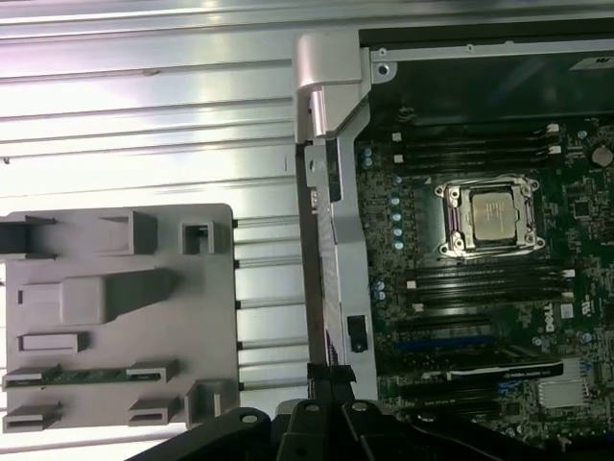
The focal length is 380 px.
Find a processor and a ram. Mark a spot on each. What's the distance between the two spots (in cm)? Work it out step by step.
Processor: pixel (489, 214), depth ≈ 35.4 cm
Ram: pixel (87, 376), depth ≈ 34.6 cm
Offset in the image plane ≈ 40.1 cm
Depth offset = 35.4 - 34.6 = 0.8 cm
Straight-line distance = √(offset in the image plane² + depth offset²) = √(40.1² + 0.8²) = 40.1 cm
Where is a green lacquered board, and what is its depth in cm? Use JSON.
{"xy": [413, 192], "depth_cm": 35.8}
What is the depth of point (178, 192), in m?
0.374
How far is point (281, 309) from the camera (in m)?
0.371
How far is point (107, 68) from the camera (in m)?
0.377
